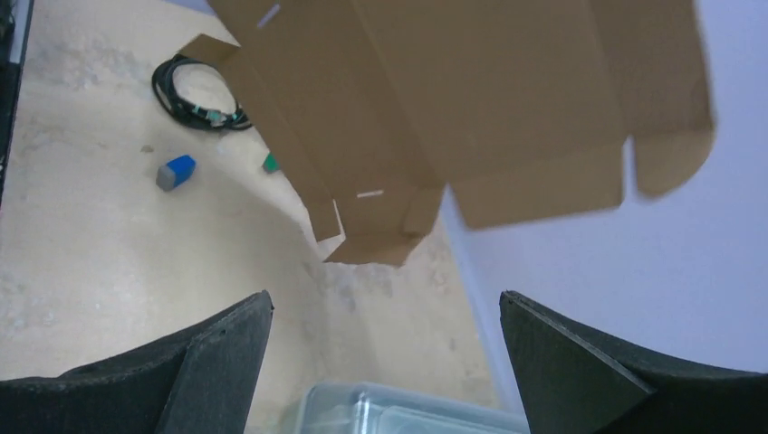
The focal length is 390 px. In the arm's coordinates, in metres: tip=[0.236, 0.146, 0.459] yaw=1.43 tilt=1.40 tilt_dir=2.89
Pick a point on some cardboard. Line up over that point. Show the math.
Cardboard: at (407, 97)
Spot straight below the gripper: (189, 407)
Gap right in the image ≈ 0.067 m
Gap up in the image ≈ 0.224 m
Image right, in the arm's axes = (cos(yaw), sin(yaw)) = (cos(1.43), sin(1.43)) = (0.140, 0.990)
Image up, in the arm's axes = (-sin(yaw), cos(yaw)) = (-0.990, 0.140)
Move = gap right × image right + gap up × image up = 0.067 × (0.140, 0.990) + 0.224 × (-0.990, 0.140) = (-0.212, 0.098) m
Goal = tip + move = (0.236, 0.146) + (-0.212, 0.098) = (0.024, 0.244) m
Length of the move = √((-0.212)² + 0.098²) = 0.234 m
Lined up already (within 0.02 m)? 0.234 ≥ 0.02, so no
